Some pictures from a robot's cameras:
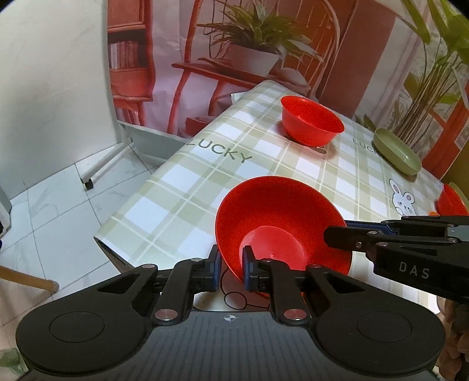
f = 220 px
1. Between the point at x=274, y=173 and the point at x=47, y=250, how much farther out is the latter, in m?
Seen from the camera, the point at x=47, y=250 lies further off than the point at x=274, y=173 by about 0.323 m.
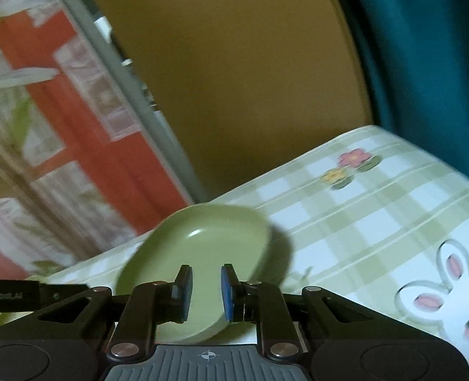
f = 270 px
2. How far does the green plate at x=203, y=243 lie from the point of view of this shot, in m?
The distance between the lens and the green plate at x=203, y=243 is 0.279 m.
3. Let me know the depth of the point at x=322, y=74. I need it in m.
In camera coordinates, the point at x=322, y=74 has a depth of 0.333 m.
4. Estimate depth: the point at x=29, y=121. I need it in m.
Along the camera's viewing axis, the point at x=29, y=121 is 0.280 m out.
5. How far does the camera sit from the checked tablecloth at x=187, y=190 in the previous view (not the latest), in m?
Along the camera's viewing axis, the checked tablecloth at x=187, y=190 in the previous view (not the latest) is 0.244 m out.
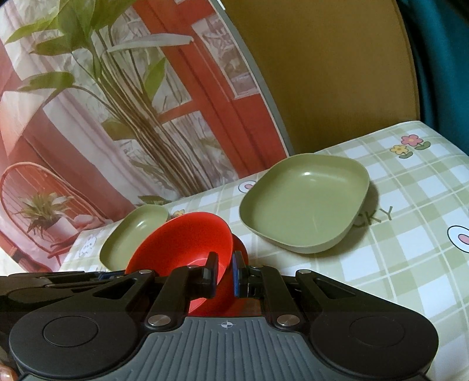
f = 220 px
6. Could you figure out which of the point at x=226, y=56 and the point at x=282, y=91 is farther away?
Between the point at x=282, y=91 and the point at x=226, y=56, the one that lies farther from the camera is the point at x=282, y=91.
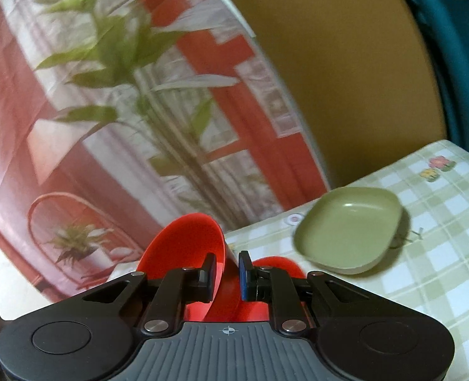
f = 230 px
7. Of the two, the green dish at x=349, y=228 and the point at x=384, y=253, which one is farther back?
When the green dish at x=349, y=228 and the point at x=384, y=253 are compared by camera distance, the farther is the green dish at x=349, y=228.
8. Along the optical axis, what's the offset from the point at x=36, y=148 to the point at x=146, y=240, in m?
Behind the point at x=36, y=148, at a greater camera distance, sits the point at x=146, y=240, by 0.178 m.
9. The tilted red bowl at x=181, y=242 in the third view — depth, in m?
The z-distance from the camera to the tilted red bowl at x=181, y=242 in the third view is 0.210 m.
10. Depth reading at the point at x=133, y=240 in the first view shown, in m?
The range from the camera to the point at x=133, y=240 in the first view shown is 0.193 m.
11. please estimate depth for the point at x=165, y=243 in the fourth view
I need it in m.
The point at x=165, y=243 in the fourth view sits 0.200 m from the camera.
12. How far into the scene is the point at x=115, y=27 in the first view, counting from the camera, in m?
The point at x=115, y=27 in the first view has a depth from the camera of 0.489 m.
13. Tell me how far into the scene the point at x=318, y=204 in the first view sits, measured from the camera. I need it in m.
The z-distance from the camera to the point at x=318, y=204 in the first view is 0.190 m.
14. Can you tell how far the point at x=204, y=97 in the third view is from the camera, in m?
The depth of the point at x=204, y=97 in the third view is 0.332 m.
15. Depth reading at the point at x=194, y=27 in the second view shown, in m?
Relative to the camera, the point at x=194, y=27 in the second view shown sits at a depth of 0.296 m.
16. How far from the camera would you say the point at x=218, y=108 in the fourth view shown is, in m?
Judging by eye, the point at x=218, y=108 in the fourth view shown is 0.392 m from the camera.
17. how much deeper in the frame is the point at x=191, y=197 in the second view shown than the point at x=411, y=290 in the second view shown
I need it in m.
The camera's distance to the point at x=191, y=197 in the second view shown is greater than its distance to the point at x=411, y=290 in the second view shown by 0.233 m.
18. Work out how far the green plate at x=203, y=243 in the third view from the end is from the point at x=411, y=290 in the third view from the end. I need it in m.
Straight-line distance, the green plate at x=203, y=243 in the third view from the end to the point at x=411, y=290 in the third view from the end: 0.205 m.
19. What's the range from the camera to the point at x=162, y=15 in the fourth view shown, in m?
Judging by eye, the point at x=162, y=15 in the fourth view shown is 0.304 m from the camera.
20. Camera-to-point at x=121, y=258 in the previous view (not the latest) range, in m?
Looking through the camera, the point at x=121, y=258 in the previous view (not the latest) is about 0.366 m away.
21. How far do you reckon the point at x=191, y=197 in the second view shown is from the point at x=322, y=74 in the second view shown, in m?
The distance of the point at x=191, y=197 in the second view shown from the point at x=322, y=74 in the second view shown is about 0.255 m.
